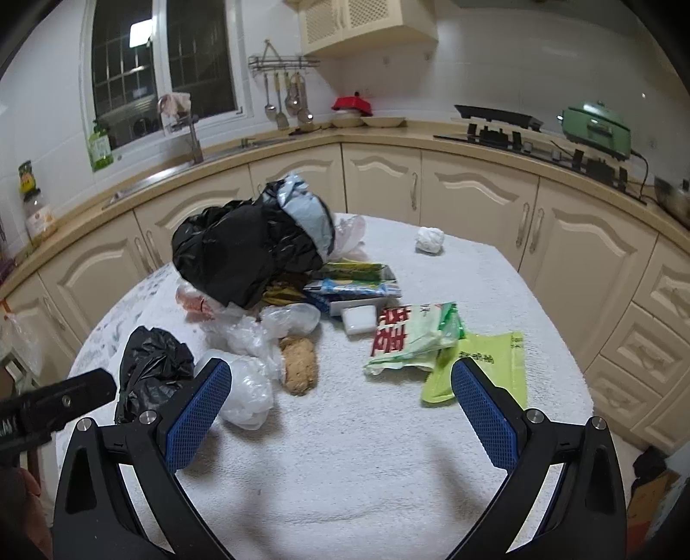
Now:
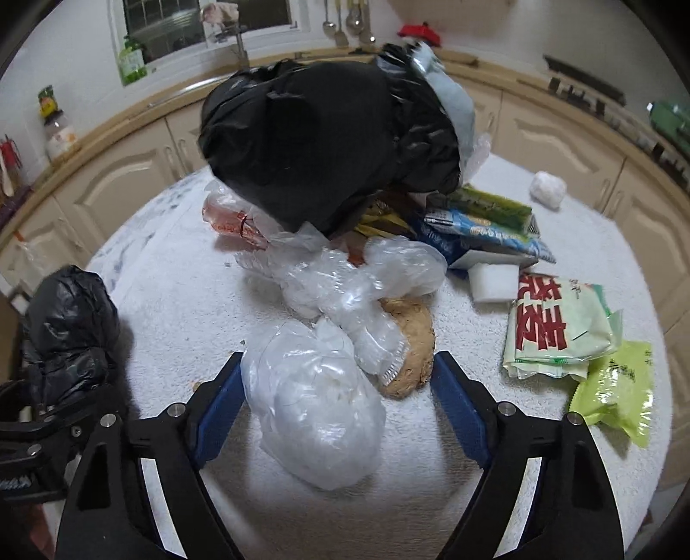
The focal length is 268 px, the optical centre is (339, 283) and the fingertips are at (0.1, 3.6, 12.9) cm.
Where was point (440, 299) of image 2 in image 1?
[323, 336]
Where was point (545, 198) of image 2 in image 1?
[425, 247]
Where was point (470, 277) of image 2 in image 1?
[342, 319]
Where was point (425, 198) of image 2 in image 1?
[310, 274]
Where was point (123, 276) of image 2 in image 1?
[121, 343]
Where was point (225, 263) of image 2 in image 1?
[193, 330]
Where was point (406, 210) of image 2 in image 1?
[300, 283]
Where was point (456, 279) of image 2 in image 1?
[336, 322]
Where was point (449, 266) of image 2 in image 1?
[329, 314]
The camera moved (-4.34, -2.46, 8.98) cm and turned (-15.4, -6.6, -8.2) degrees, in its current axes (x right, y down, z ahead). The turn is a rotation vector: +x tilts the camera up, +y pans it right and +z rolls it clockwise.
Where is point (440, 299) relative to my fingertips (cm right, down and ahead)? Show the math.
In image 1: (323, 336)
Lens distortion: small
Corrected for the turn = (323, 336) rotated by (15.4, 6.6, 8.2) degrees = (352, 263)
Shift in x = 352 - 440 = -88 px
Pixels from centre = 352 - 339 = 13 px
Depth = (focal length × move right - pixels from centre × move ahead) / shift = (268 × (-4.34) - 13 × 8.98) / (-88) = (-1163.12 - 116.74) / (-88) = -1279.86 / (-88) = 14.5 cm
Right of the camera ≈ 5.7 cm
Down from the camera ≈ 0.9 cm
Offset = (right, down, depth) - fingertips = (5.7, 0.9, 14.5) - (0.1, 3.6, 12.9) = (5.6, -2.7, 1.6) cm
Would the fingertips close on that exact spot? no
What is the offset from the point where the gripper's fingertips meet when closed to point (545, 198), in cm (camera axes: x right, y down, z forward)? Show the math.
In image 1: (425, 247)
Lens distortion: too large to triangulate
Estimated depth ≈ 18.5 cm
Right of the camera ≈ 19.3 cm
Down from the camera ≈ -7.9 cm
Offset = (right, down, depth) - fingertips = (19.3, -7.9, 18.5) - (0.1, 3.6, 12.9) = (19.2, -11.5, 5.6) cm
Would the fingertips close on that exact spot? no
